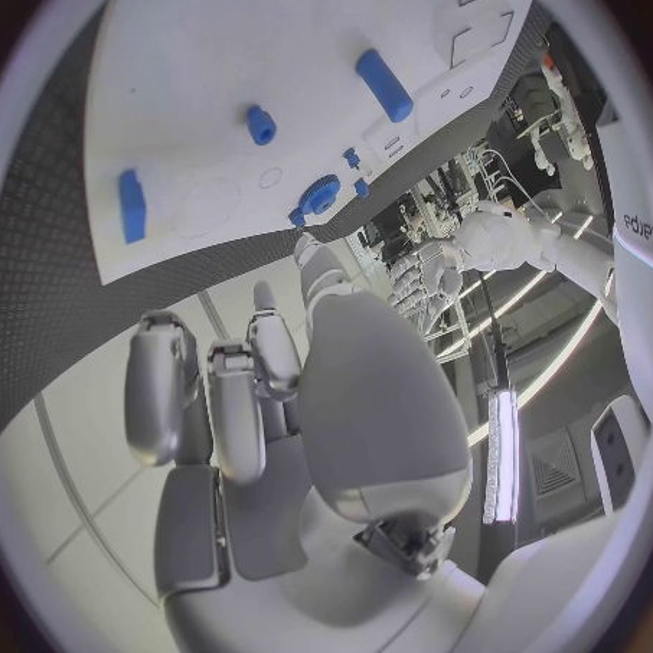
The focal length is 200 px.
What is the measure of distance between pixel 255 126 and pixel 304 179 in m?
0.135

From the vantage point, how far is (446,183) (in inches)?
26.63

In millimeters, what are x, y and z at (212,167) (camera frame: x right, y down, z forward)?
(-78, -87, 102)

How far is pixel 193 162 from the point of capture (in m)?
0.086

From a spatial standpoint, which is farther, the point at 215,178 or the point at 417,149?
the point at 417,149

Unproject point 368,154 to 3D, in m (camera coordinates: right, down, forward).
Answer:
(0.059, -0.188, 0.224)

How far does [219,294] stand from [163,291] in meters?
0.816

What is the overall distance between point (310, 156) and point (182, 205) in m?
0.124

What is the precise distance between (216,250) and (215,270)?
6.1 centimetres

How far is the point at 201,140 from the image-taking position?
0.076 meters

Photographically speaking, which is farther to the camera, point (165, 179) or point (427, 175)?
point (427, 175)

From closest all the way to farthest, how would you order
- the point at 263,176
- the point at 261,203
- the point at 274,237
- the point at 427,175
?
the point at 263,176, the point at 261,203, the point at 274,237, the point at 427,175

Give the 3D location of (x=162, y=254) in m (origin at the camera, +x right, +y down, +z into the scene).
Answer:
(-0.153, -0.053, 0.137)

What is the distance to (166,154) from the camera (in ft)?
0.219

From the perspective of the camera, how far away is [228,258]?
10.33 inches

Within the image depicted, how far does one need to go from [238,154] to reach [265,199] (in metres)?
0.082

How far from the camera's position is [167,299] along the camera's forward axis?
8.63 inches

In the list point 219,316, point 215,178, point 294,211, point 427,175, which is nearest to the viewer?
point 215,178

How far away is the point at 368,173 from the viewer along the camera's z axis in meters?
0.244

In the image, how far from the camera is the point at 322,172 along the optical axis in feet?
0.678

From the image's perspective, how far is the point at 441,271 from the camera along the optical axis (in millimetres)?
295

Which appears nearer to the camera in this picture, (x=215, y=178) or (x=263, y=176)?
(x=215, y=178)

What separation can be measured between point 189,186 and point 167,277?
12.4 cm
